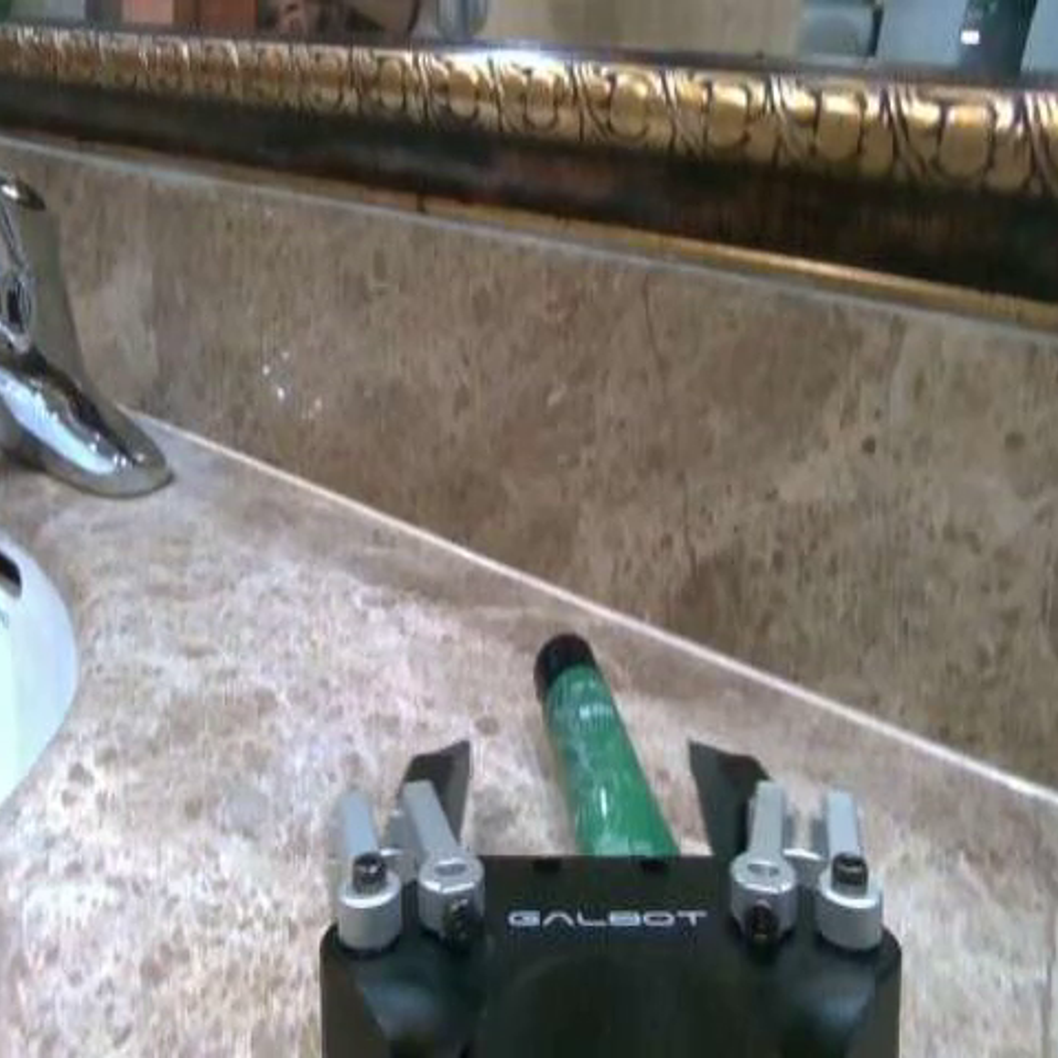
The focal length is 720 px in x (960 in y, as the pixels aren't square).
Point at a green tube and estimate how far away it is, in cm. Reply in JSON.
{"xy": [598, 752], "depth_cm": 22.9}
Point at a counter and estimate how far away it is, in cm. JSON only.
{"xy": [232, 664], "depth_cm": 27.8}
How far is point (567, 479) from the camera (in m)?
0.333
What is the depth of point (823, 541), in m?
0.284
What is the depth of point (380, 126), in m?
0.335
